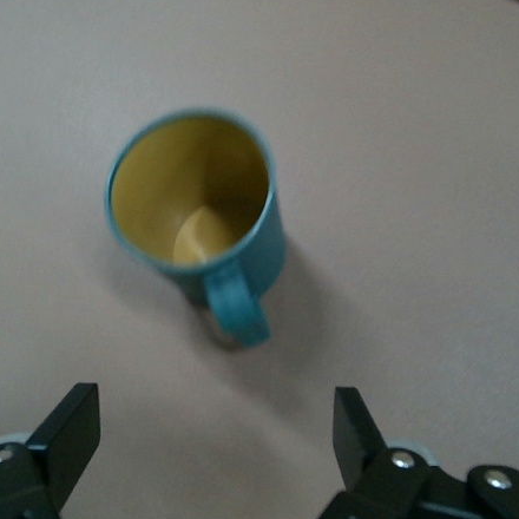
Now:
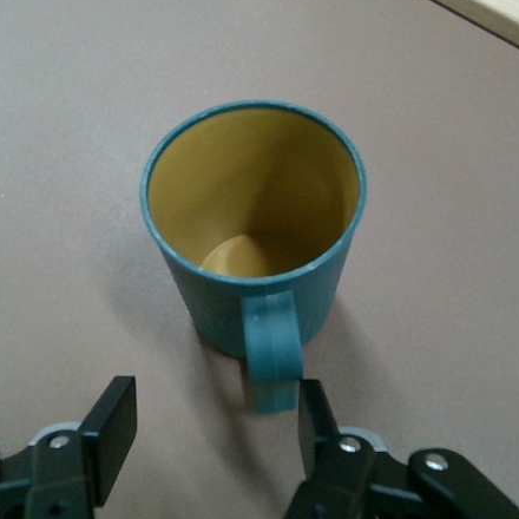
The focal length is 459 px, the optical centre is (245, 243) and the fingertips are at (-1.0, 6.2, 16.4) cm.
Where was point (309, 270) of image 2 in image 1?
[247, 243]
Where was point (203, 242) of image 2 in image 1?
[171, 221]
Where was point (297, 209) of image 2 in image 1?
[239, 178]
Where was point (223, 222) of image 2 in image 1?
[182, 203]
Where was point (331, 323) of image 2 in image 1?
[292, 262]
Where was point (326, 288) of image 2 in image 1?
[272, 243]
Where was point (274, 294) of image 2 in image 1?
[223, 269]
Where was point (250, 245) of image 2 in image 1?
[210, 214]
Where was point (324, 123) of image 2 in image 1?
[232, 122]
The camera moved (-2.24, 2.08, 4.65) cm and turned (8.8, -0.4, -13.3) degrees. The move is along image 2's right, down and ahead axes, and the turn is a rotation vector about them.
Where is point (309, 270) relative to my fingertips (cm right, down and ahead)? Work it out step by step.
In image 1: (247, 243)
Lens distortion: small
Corrected for the turn = (247, 243) rotated by (-8.8, 0.4, 13.3) degrees = (242, 314)
Disparity in x = 242 − 309 = -67 px
Pixels from centre = 242 − 245 = -3 px
Depth = (focal length × move right − pixels from centre × move ahead) / disparity = (459 × (-2.24) − (-3) × 4.65) / (-67) = (-1028.16 − (-13.95)) / (-67) = -1014.21 / (-67) = 15.1 cm
Right of the camera = (x − centre x) × depth / focal length = (309 − 245) × 15.1 / 459 = 2.1 cm
Down from the camera = (y − centre y) × depth / focal length = (270 − 243) × 15.1 / 459 = 0.9 cm
From the fingertips = (right, down, depth) − fingertips = (2.1, 0.9, 15.1) − (-1.0, 6.2, 16.4) = (3.1, -5.3, -1.3) cm
Between the fingers? no
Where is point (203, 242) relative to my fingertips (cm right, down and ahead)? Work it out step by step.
In image 1: (171, 221)
Lens distortion: small
Corrected for the turn = (171, 221) rotated by (-8.8, 0.4, 13.3) degrees = (173, 275)
Disparity in y = 275 − 242 = 33 px
Pixels from centre = 275 − 243 = 32 px
Depth = (focal length × move down − pixels from centre × move ahead) / disparity = (459 × 2.08 − 32 × 4.65) / 33 = (954.72 − 148.8) / 33 = 805.92 / 33 = 24.4 cm
Right of the camera = (x − centre x) × depth / focal length = (203 − 245) × 24.4 / 459 = -2.2 cm
Down from the camera = (y − centre y) × depth / focal length = (242 − 243) × 24.4 / 459 = -0.1 cm
From the fingertips = (right, down, depth) − fingertips = (-2.2, -0.1, 24.4) − (-1.0, 6.2, 16.4) = (-1.2, -6.3, 8.0) cm
Between the fingers? no
